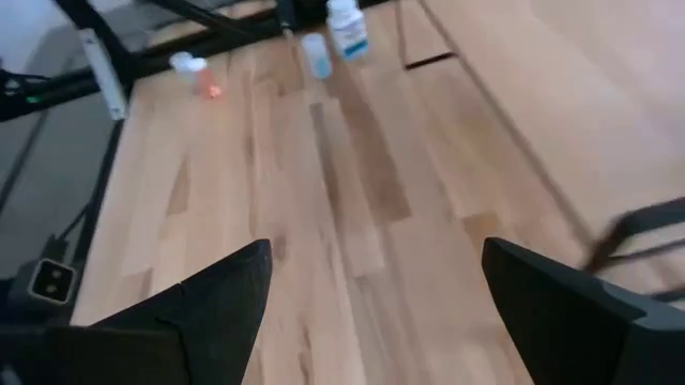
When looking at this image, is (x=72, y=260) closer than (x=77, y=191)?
Yes

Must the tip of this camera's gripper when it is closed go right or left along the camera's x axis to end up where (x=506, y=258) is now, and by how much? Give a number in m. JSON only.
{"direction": "right", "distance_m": 0.031}

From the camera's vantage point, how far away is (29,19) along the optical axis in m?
2.779

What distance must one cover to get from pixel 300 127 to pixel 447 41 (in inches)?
9.49

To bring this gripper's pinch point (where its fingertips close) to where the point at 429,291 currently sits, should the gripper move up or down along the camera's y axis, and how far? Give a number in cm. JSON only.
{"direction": "down", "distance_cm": 7.4}

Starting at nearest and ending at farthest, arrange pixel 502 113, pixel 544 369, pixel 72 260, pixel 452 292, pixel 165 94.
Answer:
1. pixel 544 369
2. pixel 502 113
3. pixel 452 292
4. pixel 72 260
5. pixel 165 94

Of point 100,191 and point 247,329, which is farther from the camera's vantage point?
point 100,191

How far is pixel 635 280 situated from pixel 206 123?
556 mm

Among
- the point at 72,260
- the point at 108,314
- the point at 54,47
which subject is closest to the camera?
the point at 108,314

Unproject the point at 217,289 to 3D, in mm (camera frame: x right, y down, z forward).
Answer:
(-27, 20, 71)

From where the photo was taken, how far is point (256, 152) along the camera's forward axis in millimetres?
476

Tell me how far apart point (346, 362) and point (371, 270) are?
0.288ft

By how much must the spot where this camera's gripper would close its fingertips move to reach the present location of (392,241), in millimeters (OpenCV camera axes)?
(35, 31, 252)

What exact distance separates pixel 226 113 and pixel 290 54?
157mm

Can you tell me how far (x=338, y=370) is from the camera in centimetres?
30.1

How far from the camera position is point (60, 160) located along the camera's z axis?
55.1 centimetres

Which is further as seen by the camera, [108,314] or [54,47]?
[54,47]

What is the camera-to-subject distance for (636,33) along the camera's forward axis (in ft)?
0.847

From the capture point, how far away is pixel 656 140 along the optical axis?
0.668 feet

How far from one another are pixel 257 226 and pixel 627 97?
35.7 cm

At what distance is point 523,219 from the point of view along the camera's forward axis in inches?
13.58

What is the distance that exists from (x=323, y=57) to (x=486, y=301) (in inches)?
15.81

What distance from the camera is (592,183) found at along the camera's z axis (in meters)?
0.196

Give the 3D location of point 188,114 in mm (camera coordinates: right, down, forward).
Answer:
(-258, -126, 554)

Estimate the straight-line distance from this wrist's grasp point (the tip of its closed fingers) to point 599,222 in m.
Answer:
0.143

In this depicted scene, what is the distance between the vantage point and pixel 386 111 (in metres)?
0.470

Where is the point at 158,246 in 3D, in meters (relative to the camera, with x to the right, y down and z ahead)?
(-0.230, 0.064, 0.416)
